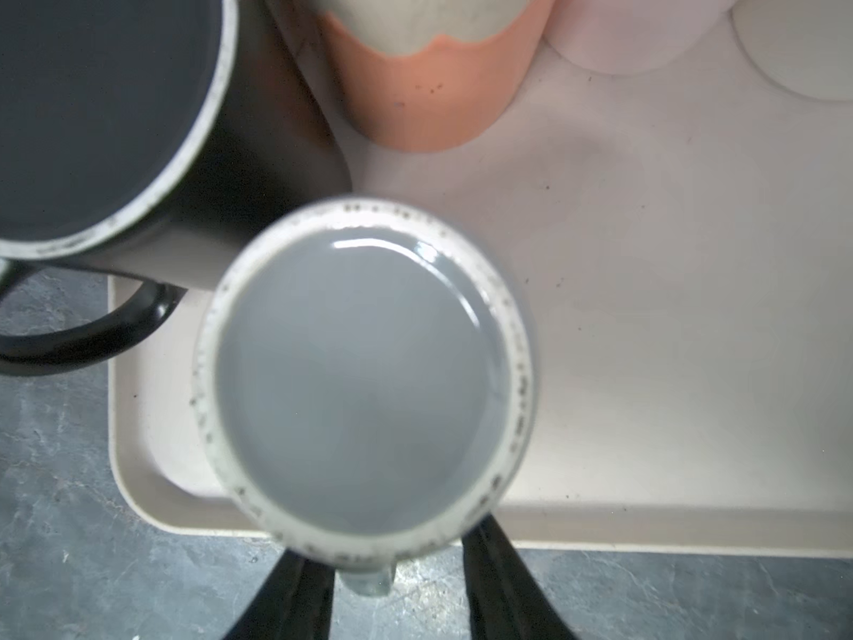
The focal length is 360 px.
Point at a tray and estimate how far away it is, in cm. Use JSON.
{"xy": [697, 214], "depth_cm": 14.6}
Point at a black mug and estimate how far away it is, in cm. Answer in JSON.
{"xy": [118, 134], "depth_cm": 6.5}
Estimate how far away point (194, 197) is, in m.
0.069
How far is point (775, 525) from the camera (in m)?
0.138
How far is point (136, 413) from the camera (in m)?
0.164
